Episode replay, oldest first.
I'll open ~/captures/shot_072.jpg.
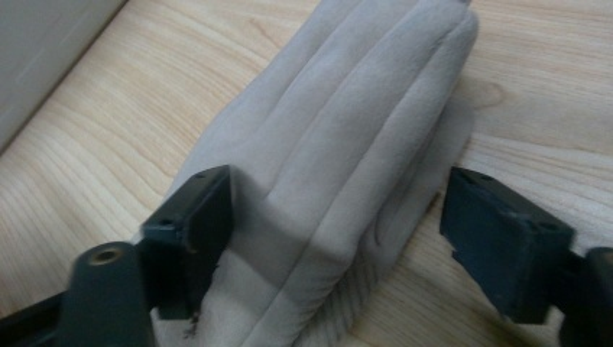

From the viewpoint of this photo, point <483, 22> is 0.128 m away.
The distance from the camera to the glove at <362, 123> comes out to 0.083 m.
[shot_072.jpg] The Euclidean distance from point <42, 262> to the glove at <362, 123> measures 0.187 m.
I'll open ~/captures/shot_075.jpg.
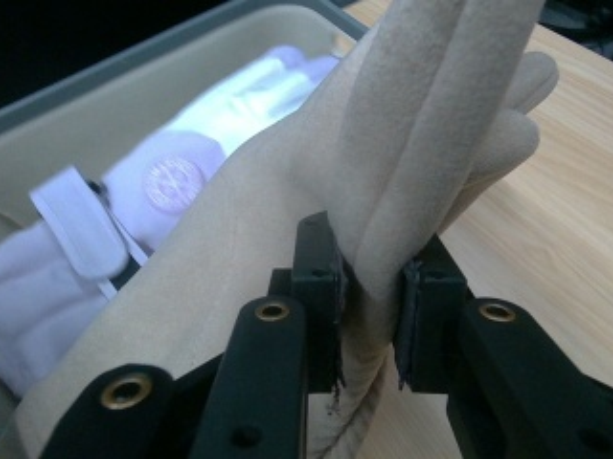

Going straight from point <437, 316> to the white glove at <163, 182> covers 0.174 m.
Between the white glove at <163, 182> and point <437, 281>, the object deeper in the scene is the white glove at <163, 182>.
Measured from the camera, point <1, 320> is 0.195 m away.
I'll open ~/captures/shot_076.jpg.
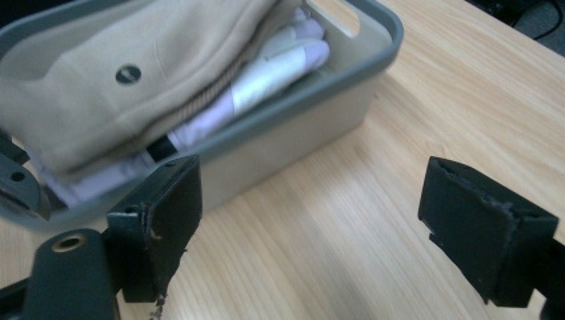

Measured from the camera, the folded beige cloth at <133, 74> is 0.175 m away.
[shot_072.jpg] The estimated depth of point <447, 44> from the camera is 0.082 m.
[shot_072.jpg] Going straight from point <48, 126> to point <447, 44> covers 0.255 m.
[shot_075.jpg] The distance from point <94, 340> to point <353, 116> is 0.083 m.
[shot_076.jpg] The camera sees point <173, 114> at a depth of 0.183 m.
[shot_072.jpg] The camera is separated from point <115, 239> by 0.155 m.
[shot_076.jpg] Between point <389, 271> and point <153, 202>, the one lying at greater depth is point <389, 271>.
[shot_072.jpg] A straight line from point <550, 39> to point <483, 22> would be 0.025 m long.
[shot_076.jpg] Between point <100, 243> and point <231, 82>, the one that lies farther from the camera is point <231, 82>.
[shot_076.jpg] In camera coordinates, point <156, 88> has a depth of 0.176 m.
